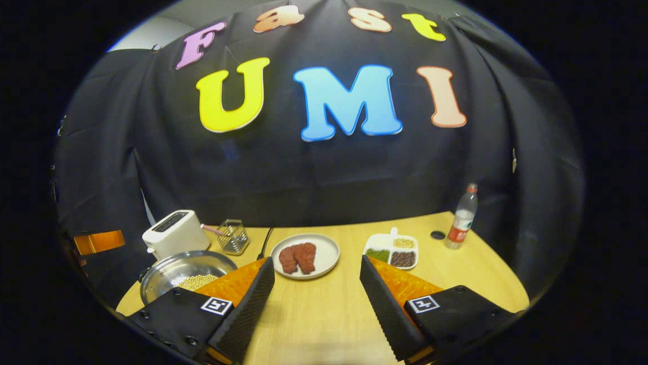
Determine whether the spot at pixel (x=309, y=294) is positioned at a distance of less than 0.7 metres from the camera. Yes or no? Yes
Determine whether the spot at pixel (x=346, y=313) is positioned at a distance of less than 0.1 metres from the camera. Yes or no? No
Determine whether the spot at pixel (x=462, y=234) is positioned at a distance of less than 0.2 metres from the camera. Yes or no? No
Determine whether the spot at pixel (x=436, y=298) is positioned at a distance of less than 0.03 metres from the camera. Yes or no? No
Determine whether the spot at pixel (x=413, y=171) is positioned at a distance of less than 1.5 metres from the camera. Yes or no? Yes
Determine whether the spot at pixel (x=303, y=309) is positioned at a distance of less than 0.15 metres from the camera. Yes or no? No
